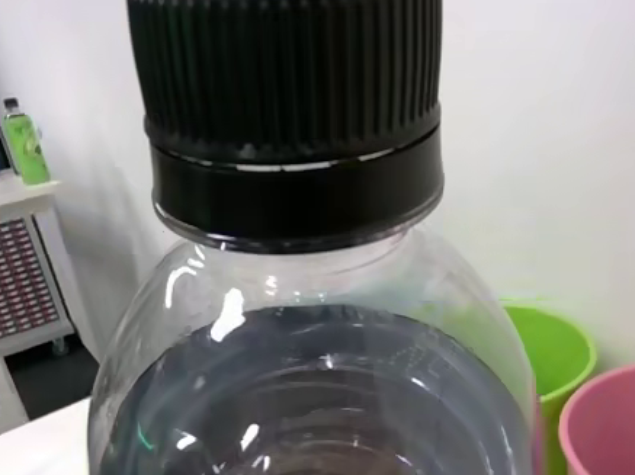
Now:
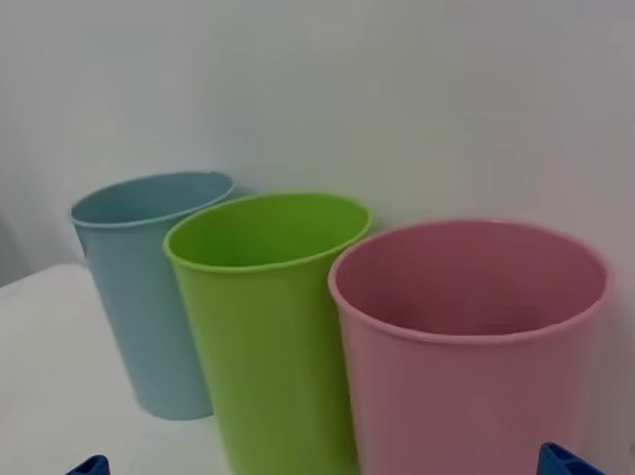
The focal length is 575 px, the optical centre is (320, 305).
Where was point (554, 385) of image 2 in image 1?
out of view
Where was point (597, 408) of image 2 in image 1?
out of view
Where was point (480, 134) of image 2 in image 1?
out of view
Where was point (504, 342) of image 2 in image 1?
out of view
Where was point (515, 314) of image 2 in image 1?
out of view
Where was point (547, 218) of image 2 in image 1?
out of view
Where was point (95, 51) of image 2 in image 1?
hidden
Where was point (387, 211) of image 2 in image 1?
[602, 334]
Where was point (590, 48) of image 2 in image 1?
out of view
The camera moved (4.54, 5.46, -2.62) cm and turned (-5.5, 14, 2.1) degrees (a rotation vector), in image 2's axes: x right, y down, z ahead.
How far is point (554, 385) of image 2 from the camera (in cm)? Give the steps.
Match in image 1: out of view, so can't triangulate
Depth by eye ≈ 29.4 cm
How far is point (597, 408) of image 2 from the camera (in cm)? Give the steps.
Match in image 1: out of view, so can't triangulate
Depth by eye ≈ 43.6 cm
